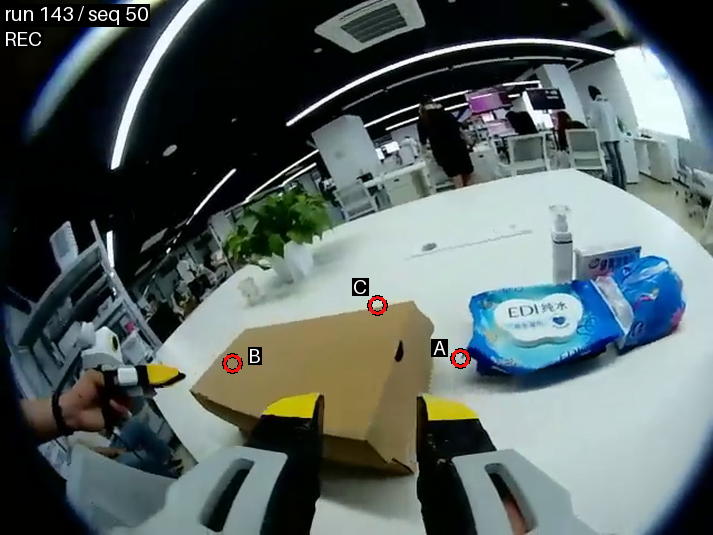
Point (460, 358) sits 255 millimetres from the camera.
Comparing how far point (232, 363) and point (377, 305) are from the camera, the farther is point (377, 305).
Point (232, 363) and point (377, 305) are 268 millimetres apart.
